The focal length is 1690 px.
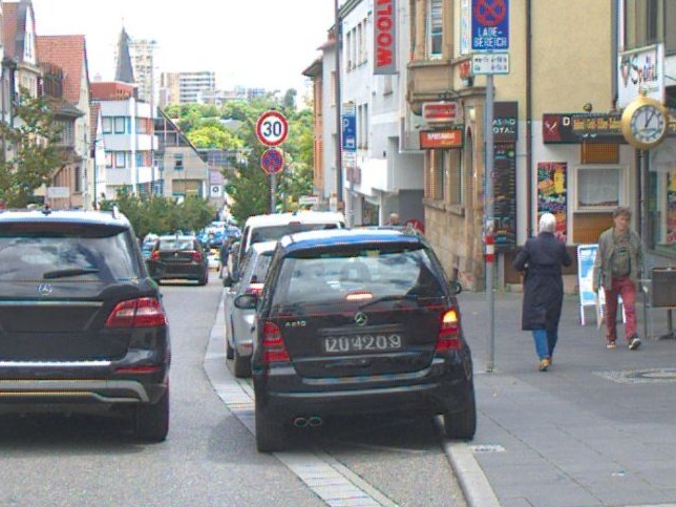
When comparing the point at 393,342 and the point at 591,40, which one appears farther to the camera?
the point at 591,40

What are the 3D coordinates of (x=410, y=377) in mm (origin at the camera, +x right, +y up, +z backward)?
(532, -862, -12395)

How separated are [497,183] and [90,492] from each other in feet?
84.7

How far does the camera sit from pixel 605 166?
36.0 metres

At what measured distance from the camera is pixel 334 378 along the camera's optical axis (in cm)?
1239

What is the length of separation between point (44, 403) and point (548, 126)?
81.6 feet

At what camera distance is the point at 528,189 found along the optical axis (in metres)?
35.9

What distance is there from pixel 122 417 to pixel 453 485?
10.6 ft

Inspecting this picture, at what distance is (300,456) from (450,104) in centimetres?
2566

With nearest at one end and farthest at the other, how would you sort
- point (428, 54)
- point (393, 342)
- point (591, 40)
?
point (393, 342) → point (591, 40) → point (428, 54)

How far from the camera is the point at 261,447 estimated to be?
1288 centimetres

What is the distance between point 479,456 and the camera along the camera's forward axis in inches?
460

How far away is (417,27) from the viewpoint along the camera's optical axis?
39961 millimetres

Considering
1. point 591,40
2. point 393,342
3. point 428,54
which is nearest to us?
point 393,342

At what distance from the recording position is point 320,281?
1282 centimetres

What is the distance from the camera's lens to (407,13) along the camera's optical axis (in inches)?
1870

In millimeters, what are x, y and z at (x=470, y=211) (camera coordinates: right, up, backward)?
(2911, 875, -37344)

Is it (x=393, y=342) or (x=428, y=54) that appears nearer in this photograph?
(x=393, y=342)

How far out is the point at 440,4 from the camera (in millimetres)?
39297

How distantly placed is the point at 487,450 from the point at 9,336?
11.4 ft

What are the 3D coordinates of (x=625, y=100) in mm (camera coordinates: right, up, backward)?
(5082, 2589, -30223)

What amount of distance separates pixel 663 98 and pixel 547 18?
860cm
